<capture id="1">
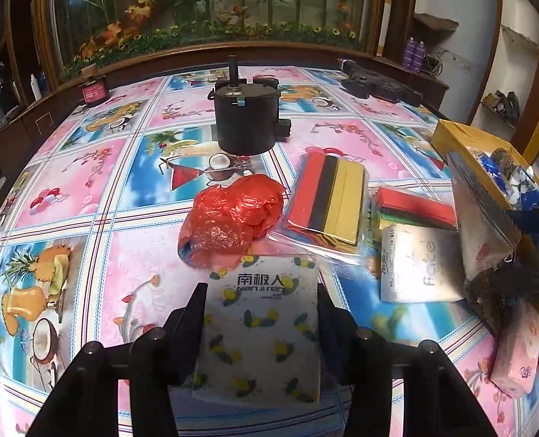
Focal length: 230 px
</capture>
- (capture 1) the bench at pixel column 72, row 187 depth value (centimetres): 17.5
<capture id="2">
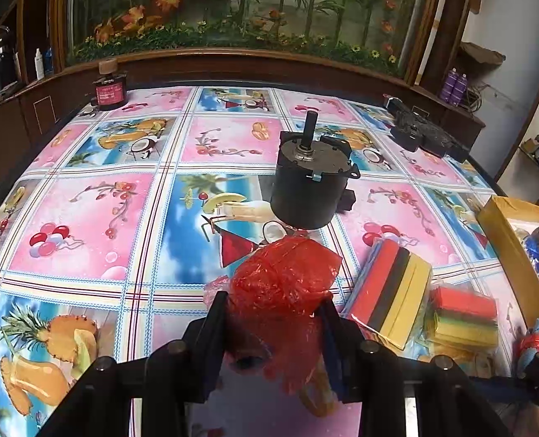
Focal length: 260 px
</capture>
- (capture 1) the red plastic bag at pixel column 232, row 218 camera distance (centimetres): 12.0
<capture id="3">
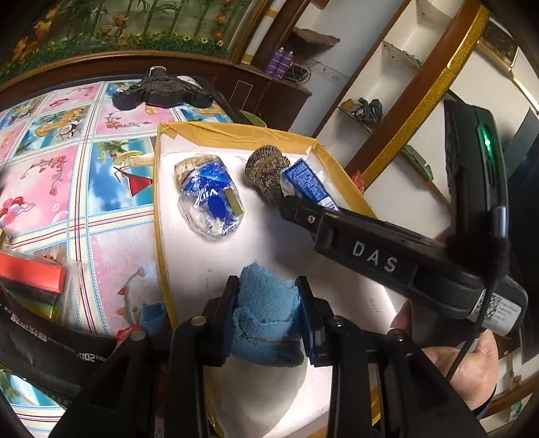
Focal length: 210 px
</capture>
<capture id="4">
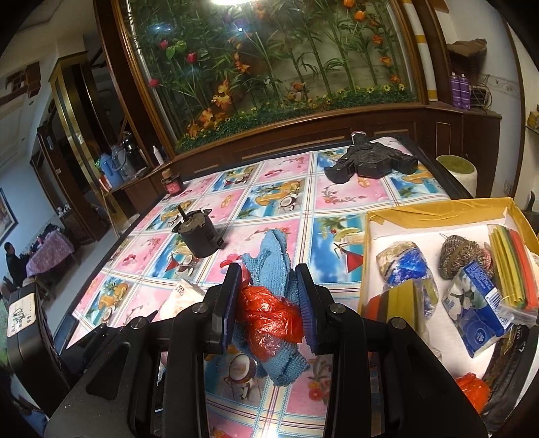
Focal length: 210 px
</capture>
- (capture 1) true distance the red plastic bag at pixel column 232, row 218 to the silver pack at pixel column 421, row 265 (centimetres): 11.1
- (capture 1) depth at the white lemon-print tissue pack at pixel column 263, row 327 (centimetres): 9.0
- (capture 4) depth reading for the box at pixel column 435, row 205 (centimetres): 18.9
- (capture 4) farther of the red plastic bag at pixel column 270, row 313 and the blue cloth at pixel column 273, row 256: blue cloth
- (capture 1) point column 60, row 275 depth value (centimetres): 11.7
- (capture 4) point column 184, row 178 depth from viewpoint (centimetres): 76.3
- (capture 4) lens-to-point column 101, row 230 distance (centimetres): 279.3
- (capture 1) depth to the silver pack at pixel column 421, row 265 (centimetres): 11.4
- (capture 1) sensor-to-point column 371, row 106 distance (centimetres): 34.1
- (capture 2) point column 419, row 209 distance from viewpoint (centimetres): 25.8
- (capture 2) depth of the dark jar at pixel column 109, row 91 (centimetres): 32.9
